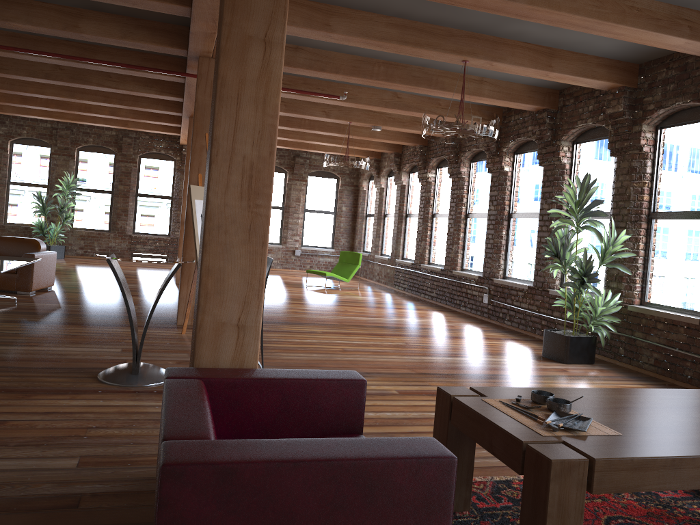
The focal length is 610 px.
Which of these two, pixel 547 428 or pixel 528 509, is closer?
pixel 528 509

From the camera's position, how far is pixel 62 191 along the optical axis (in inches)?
590

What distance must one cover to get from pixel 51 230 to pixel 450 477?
1479cm

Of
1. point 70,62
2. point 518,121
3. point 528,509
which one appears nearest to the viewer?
point 528,509

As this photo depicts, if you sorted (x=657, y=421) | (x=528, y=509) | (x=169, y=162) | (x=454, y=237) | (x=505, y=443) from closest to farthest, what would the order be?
(x=528, y=509) → (x=505, y=443) → (x=657, y=421) → (x=454, y=237) → (x=169, y=162)

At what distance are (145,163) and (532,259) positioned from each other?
35.1ft

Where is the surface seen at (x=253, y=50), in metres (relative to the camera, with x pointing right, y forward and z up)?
(-0.43, 2.72, 0.83)

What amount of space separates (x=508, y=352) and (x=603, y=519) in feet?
14.0

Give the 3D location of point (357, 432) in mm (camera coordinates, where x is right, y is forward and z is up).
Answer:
(32, 2664, -870)

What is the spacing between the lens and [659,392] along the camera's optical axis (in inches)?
123

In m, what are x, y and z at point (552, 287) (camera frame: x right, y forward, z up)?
(2.74, 8.19, -0.72)

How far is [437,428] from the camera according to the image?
2803 millimetres

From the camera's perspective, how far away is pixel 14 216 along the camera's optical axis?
1484 centimetres

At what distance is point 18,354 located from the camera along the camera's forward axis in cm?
498

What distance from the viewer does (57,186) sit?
47.2 feet

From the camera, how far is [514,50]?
6370mm

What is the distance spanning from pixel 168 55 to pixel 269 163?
241 inches

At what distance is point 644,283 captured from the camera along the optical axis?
6739 mm

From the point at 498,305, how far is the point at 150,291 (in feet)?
18.1

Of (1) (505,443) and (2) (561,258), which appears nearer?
(1) (505,443)

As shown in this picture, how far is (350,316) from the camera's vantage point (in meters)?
8.79

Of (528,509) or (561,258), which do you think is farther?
(561,258)

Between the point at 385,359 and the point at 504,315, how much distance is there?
371 cm
